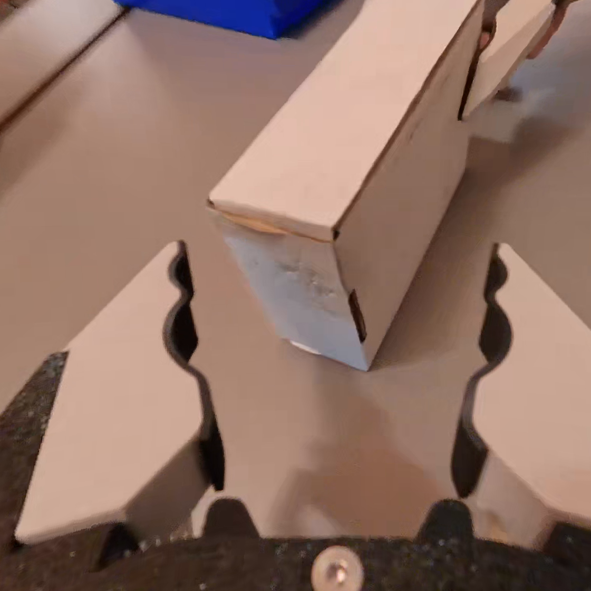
Input: In this picture, how far from the camera is the surface at <518, 322> (centimeters)?
Output: The range from the camera to the surface at <518, 322> is 9.1 cm.
Input: Find the depth of the surface at <280, 260>. In centimeters, please.
Output: The surface at <280, 260> is at a depth of 15.2 cm.
Input: Which is more close to camera, the surface at <296, 386> or the surface at <163, 47>?
Output: For the surface at <296, 386> versus the surface at <163, 47>, closer to the camera is the surface at <296, 386>.
